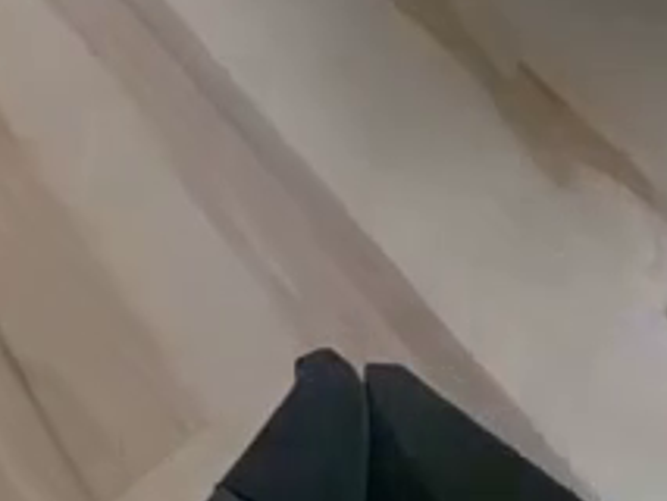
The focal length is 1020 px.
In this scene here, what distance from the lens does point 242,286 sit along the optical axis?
20.2cm

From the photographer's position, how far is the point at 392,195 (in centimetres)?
20.3

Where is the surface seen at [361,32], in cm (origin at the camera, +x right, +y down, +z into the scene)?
(0.6, -4.7, 22.0)

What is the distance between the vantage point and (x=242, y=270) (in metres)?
0.20

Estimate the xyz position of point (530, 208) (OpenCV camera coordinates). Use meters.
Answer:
(0.037, -0.008, 0.196)

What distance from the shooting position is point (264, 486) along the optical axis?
0.246 feet

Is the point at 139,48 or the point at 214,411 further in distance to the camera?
the point at 139,48

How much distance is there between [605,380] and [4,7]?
0.540 feet

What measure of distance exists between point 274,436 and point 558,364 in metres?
0.11

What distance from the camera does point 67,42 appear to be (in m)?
0.23

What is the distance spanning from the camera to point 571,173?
197 mm

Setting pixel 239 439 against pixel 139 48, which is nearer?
pixel 239 439

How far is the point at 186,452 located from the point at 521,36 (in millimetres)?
108

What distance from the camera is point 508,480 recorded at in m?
0.08

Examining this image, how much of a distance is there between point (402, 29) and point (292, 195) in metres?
0.04

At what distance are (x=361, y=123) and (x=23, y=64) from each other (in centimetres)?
8.5

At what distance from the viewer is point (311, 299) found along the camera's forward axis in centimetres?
19.8

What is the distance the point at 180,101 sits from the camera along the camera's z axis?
0.22 metres

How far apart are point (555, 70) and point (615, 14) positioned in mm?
18

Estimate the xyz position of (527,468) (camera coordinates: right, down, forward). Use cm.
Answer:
(1.5, 1.7, 8.1)
